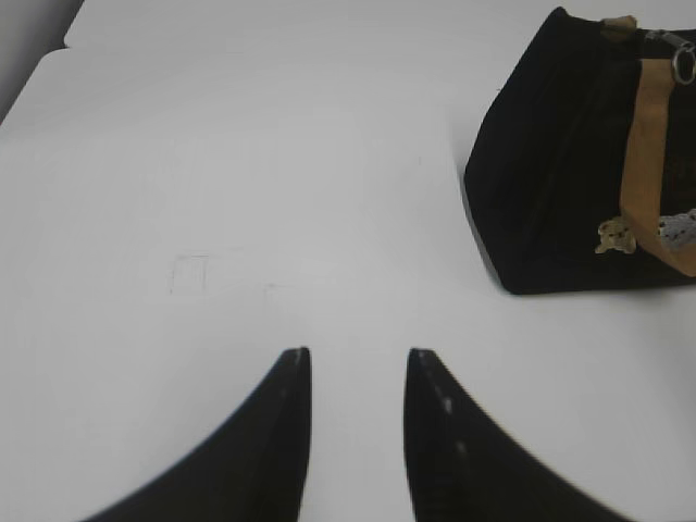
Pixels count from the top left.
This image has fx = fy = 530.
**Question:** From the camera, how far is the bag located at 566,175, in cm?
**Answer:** ~29.7 cm

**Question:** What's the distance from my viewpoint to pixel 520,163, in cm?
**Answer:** ~32.0 cm

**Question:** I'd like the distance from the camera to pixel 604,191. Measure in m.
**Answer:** ~0.300 m

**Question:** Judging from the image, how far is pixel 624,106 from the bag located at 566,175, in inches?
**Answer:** ~1.8 in

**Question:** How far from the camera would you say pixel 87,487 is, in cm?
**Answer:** ~25.9 cm

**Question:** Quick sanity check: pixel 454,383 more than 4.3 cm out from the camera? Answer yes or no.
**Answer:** Yes

